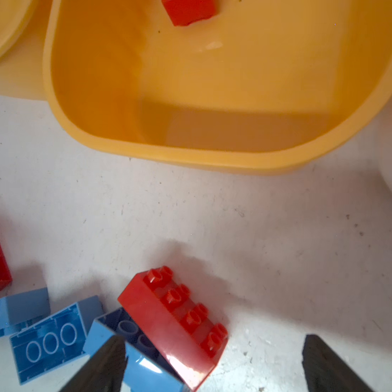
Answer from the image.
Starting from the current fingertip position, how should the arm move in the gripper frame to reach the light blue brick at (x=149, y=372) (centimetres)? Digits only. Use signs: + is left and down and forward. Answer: [3.3, 4.4, 1.8]
